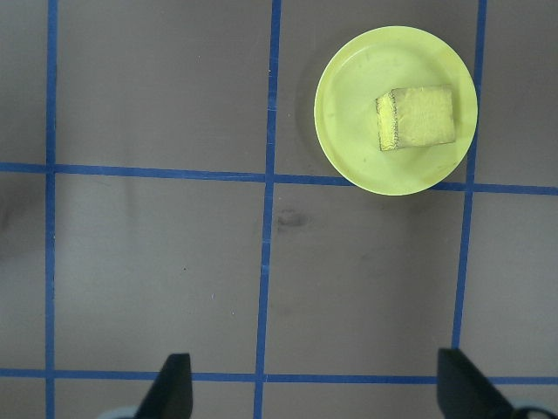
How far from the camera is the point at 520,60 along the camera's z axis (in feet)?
1.537

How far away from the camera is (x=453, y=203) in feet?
1.572

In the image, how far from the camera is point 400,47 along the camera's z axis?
45.5 cm

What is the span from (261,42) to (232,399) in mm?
417

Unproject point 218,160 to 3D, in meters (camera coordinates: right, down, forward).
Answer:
(-0.073, -0.055, 0.458)

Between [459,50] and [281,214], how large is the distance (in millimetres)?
279

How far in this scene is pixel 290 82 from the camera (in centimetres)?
45.5

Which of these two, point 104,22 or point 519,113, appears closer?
point 104,22

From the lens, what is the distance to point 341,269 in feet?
1.568

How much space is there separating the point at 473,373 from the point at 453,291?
39.7cm

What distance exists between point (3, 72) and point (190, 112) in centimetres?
20.5

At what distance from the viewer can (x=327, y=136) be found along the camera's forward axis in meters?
0.457

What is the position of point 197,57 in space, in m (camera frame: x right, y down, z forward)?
(-0.094, -0.168, 0.446)

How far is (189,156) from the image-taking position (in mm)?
456

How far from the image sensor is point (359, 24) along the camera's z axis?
17.86 inches

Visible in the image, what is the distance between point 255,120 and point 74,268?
266 millimetres

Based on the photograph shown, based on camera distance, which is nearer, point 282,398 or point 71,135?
point 71,135

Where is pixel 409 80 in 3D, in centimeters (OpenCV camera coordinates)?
(14.5, -14.7, 46.1)

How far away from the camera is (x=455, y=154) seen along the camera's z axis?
0.457m

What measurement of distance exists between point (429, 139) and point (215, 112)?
231 millimetres

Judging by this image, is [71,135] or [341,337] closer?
[71,135]
